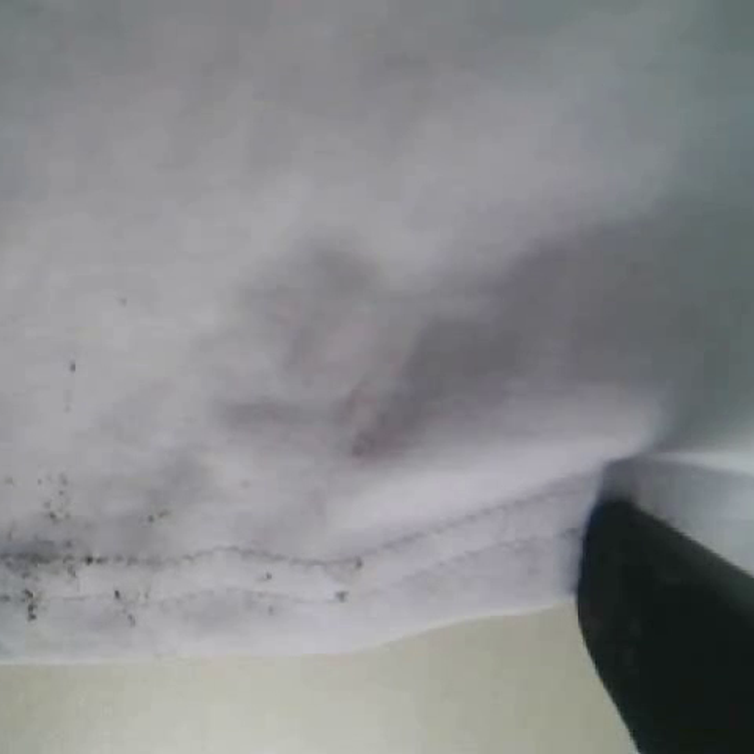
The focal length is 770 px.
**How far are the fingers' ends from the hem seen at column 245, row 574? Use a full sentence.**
The separation between the fingertips and the hem seen at column 245, row 574 measures 0.7 centimeters.

